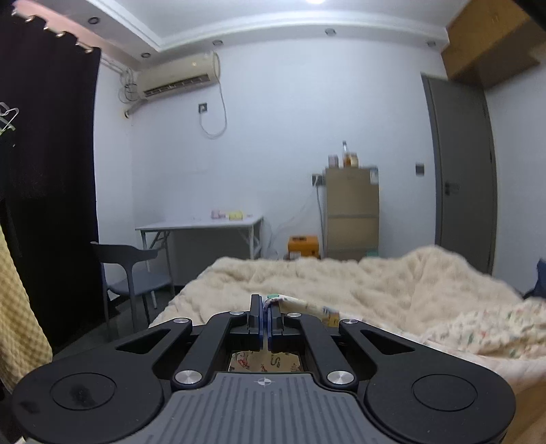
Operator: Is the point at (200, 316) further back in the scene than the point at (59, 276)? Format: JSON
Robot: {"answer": false}
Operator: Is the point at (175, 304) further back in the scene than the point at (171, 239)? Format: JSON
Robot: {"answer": false}
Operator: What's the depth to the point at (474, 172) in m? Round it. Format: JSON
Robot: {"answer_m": 1.6}
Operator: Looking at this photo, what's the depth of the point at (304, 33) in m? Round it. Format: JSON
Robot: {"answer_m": 1.7}
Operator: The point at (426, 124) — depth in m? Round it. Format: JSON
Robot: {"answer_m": 1.7}
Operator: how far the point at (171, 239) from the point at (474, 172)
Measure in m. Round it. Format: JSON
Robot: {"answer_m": 2.8}
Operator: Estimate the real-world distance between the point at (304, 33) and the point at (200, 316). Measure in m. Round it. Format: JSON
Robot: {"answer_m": 2.4}
